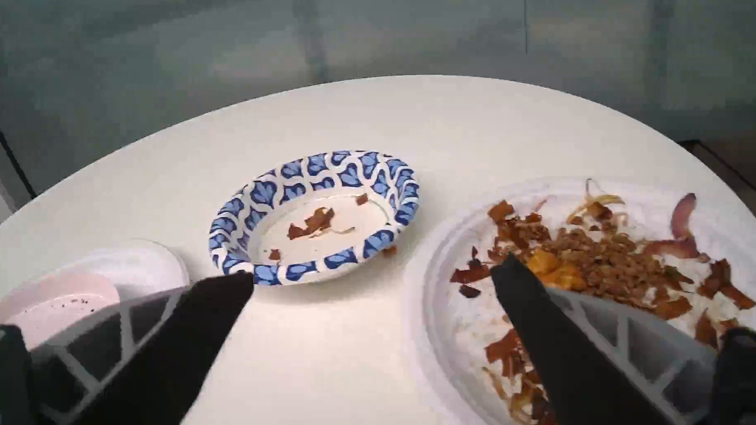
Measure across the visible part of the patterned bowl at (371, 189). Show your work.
Real span ≈ 17.2 cm
Edges: (209, 246), (419, 191)
Span in the image = √((419 - 209)² + (246 - 191)²) = 217 px
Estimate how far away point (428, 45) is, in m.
0.812
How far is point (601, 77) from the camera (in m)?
0.827
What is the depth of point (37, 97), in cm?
90.2
